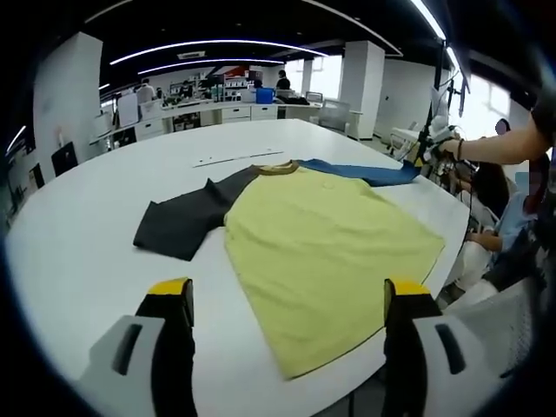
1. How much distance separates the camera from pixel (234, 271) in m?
0.22 m
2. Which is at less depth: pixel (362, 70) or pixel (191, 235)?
Pixel (191, 235)
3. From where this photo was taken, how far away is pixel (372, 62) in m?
2.93 m
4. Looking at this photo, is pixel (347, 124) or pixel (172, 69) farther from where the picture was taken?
Pixel (172, 69)
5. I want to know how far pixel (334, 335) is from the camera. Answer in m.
0.16 m
